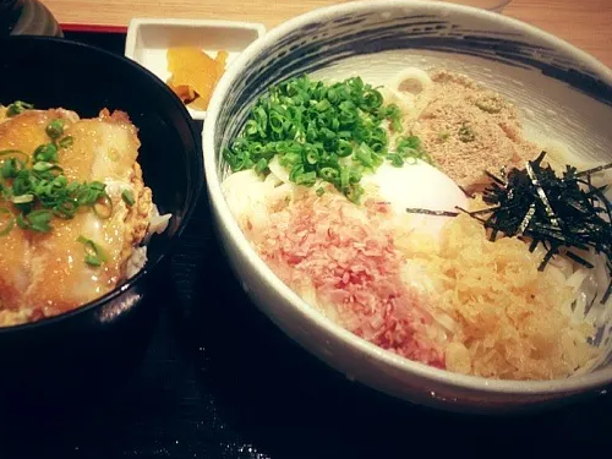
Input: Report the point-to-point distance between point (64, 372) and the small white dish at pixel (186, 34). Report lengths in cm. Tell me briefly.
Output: Around 20.7 cm, point to point.
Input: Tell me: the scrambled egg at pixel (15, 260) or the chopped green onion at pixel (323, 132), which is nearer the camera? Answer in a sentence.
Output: The scrambled egg is closest.
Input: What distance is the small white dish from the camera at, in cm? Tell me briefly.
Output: Maybe 43.6 cm.
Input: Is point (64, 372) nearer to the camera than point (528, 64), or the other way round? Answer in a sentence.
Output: That would be point (64, 372).
